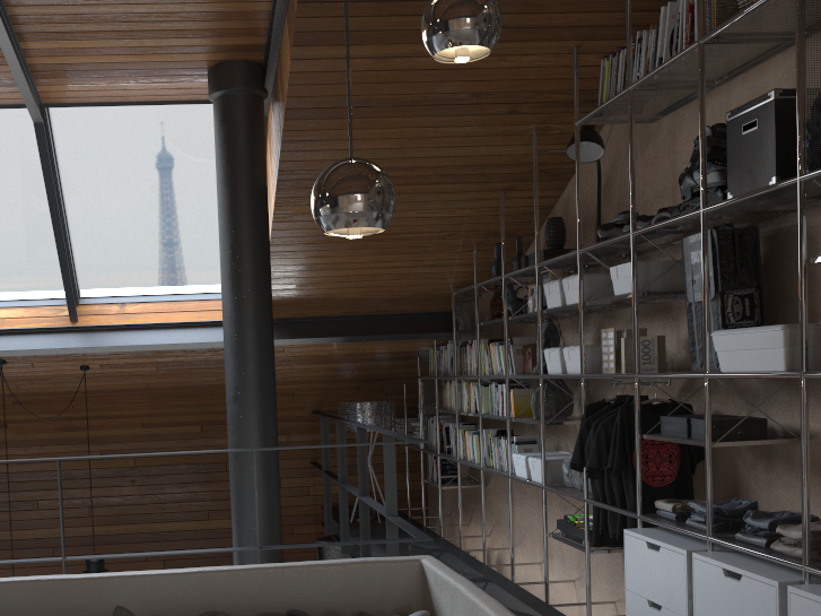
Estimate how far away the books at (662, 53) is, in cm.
398.0
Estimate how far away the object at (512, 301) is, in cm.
612.1
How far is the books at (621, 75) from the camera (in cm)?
434.0
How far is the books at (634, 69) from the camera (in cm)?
429.2
